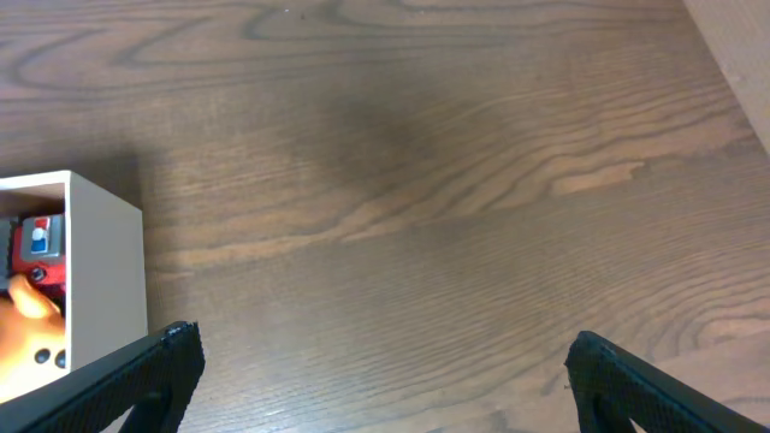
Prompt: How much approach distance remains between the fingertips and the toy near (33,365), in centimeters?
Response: 12.6 cm from the fingertips.

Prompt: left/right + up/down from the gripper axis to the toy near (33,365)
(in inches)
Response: Go 9.5 in to the left and 5.3 in down.

